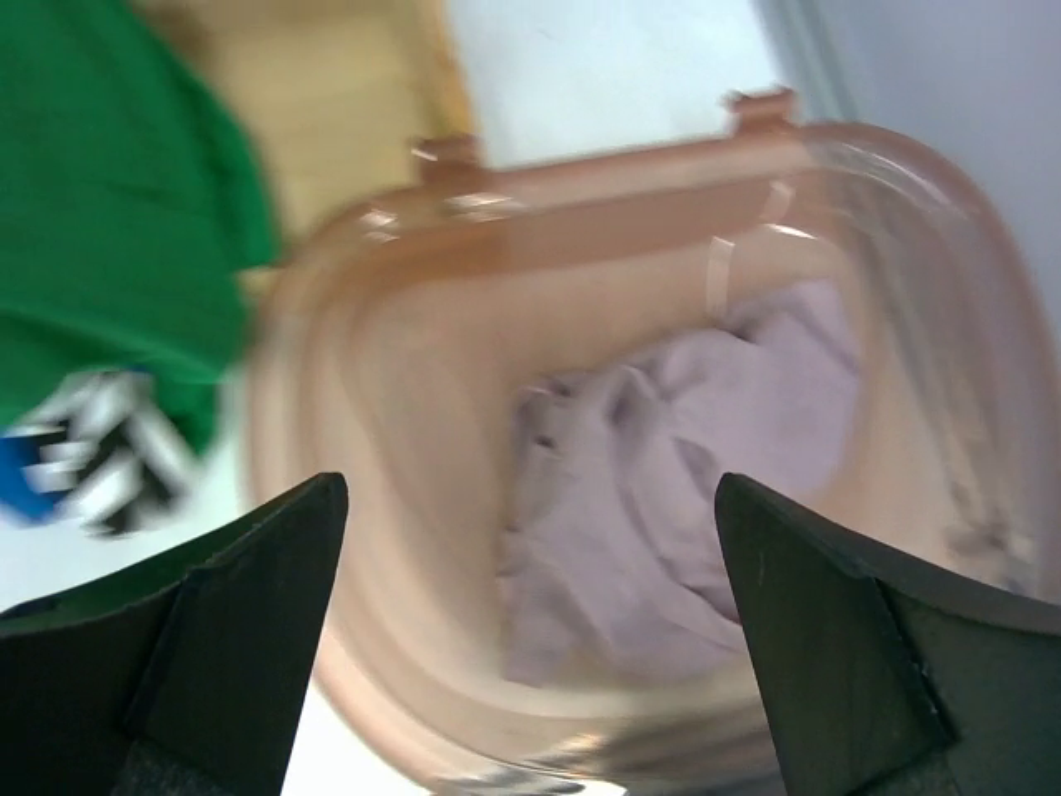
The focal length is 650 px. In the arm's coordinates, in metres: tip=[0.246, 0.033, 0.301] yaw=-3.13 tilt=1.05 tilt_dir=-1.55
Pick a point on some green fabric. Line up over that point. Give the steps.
Green fabric: pixel (135, 208)
Going straight down, the gripper lands at: (543, 509)
Offset right in the image ≈ -0.192 m
Offset up in the image ≈ 0.141 m
Image right, in the arm's axes = (cos(yaw), sin(yaw)) = (cos(-3.13), sin(-3.13)) = (-1.000, -0.012)
Image up, in the arm's axes = (-sin(yaw), cos(yaw)) = (0.012, -1.000)
Move = offset right × image right + offset up × image up = -0.192 × (-1.000, -0.012) + 0.141 × (0.012, -1.000) = (0.194, -0.139) m
Goal = tip + move = (0.246, 0.033) + (0.194, -0.139) = (0.440, -0.106) m
Distance to move = √(0.194² + (-0.139)²) = 0.239 m
Lined up to begin with (within 0.02 m)? 0.239 ≥ 0.02, so no
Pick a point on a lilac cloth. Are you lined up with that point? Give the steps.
Lilac cloth: pixel (614, 567)
Going straight down, the gripper lands at: (543, 509)
Offset right in the image ≈ 0.041 m
Offset up in the image ≈ -0.033 m
Image right, in the arm's axes = (cos(yaw), sin(yaw)) = (cos(-3.13), sin(-3.13)) = (-1.000, -0.012)
Image up, in the arm's axes = (-sin(yaw), cos(yaw)) = (0.012, -1.000)
Move = offset right × image right + offset up × image up = 0.041 × (-1.000, -0.012) + (-0.033) × (0.012, -1.000) = (-0.041, 0.033) m
Goal = tip + move = (0.246, 0.033) + (-0.041, 0.033) = (0.205, 0.066) m
Distance to move = √((-0.041)² + 0.033²) = 0.053 m
Lined up (within 0.02 m)? 0.053 ≥ 0.02, so no
